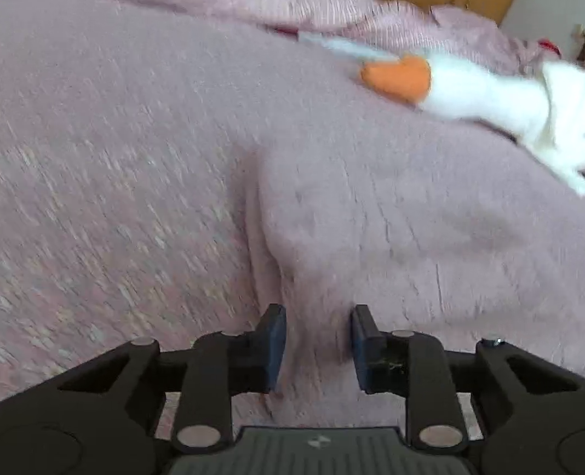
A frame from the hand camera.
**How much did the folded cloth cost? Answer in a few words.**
Can't tell from the photo

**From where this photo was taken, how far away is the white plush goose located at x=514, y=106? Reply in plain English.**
About 74.4 centimetres from the camera.

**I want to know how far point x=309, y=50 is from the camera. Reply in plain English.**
Approximately 74.3 centimetres.

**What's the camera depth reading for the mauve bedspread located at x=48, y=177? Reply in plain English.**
Close to 24.0 centimetres.

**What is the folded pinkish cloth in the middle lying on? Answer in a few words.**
a mauve bedspread

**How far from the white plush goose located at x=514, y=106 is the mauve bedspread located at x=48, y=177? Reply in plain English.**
I get 84.0 centimetres.

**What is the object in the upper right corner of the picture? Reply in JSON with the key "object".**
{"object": "white plush toy with an orange beak"}

